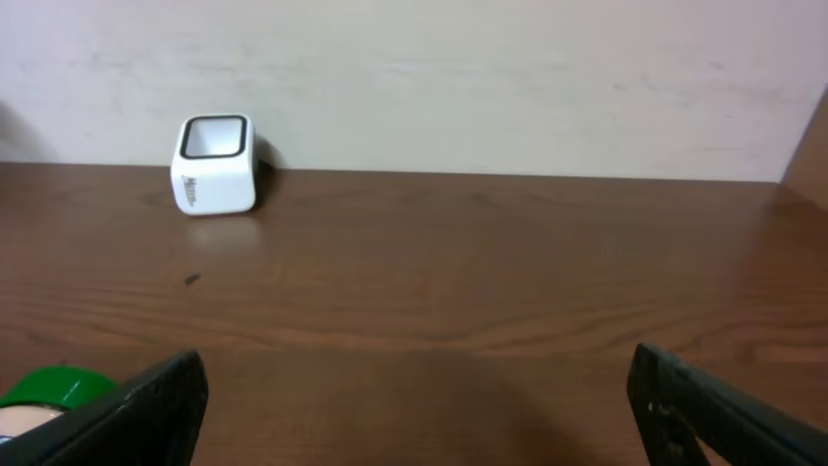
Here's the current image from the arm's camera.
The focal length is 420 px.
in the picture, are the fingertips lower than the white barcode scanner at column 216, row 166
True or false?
True.

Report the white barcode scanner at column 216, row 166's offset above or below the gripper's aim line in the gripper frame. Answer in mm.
It's 57 millimetres down in the gripper's frame.

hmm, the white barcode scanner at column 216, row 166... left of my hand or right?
Left for the white barcode scanner at column 216, row 166.

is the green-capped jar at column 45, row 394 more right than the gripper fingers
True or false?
false

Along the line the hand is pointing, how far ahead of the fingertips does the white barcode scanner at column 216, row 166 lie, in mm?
Approx. 382 millimetres.

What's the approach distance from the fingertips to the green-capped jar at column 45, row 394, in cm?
It's 8.1 centimetres.

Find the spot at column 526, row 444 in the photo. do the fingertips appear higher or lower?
In the photo, the fingertips appear higher than the spot at column 526, row 444.

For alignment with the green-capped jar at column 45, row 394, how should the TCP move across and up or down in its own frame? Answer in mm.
Shift 181 millimetres left and 88 millimetres down.

